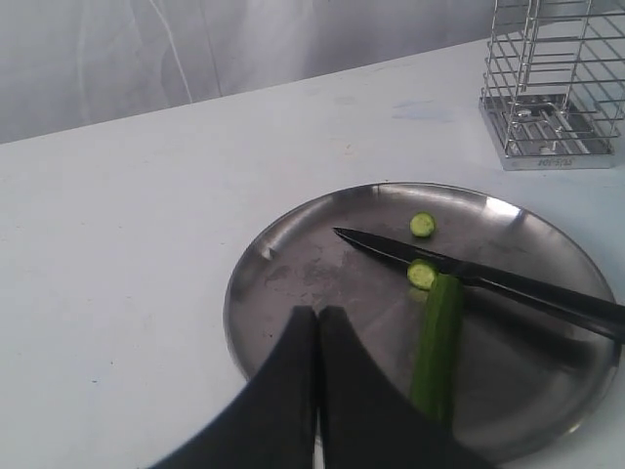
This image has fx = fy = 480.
Input: So how far away from us is the surface at x=376, y=421 in this picture?
Output: 7.0 centimetres
Input: The surface at x=475, y=320 or the surface at x=390, y=65: which one is farther away from the camera?
Output: the surface at x=390, y=65
Input: From the camera, how far is the surface at x=368, y=181?
Output: 47.7 centimetres
Input: distance camera the surface at x=489, y=395
Output: 27.0 centimetres
Input: How far are the surface at x=368, y=181 and the surface at x=475, y=320 from each other?
Output: 19.8 centimetres
Input: What's the range from the camera to the surface at x=606, y=408?
Output: 25.9 centimetres
Input: Guess how far the surface at x=89, y=407 is from the lens.
Output: 29.1 centimetres
